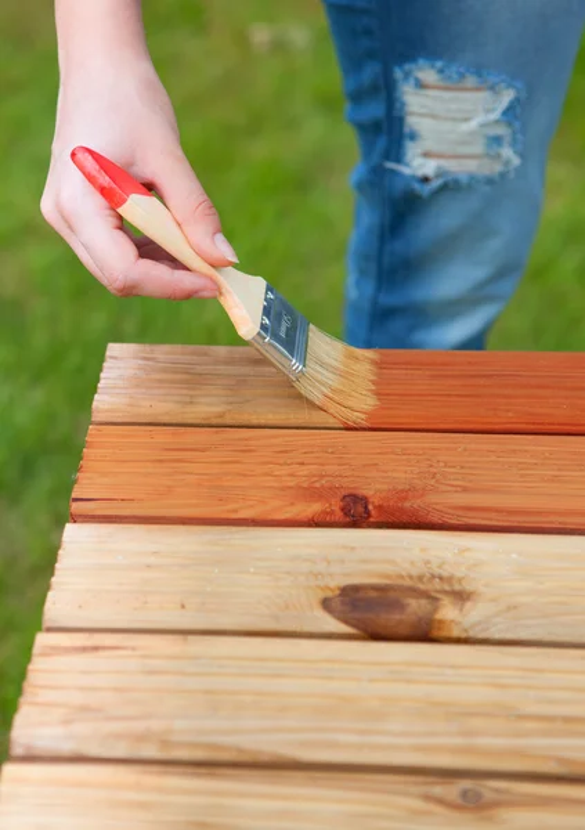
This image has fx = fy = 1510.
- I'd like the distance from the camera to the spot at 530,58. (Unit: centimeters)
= 91.0
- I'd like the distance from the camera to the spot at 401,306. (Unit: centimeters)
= 103.2
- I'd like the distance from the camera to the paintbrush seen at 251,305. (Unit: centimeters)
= 74.7
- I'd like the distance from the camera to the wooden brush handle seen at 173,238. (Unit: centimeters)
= 74.4
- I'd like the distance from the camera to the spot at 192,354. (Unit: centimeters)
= 79.7
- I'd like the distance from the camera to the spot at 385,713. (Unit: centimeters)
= 62.3
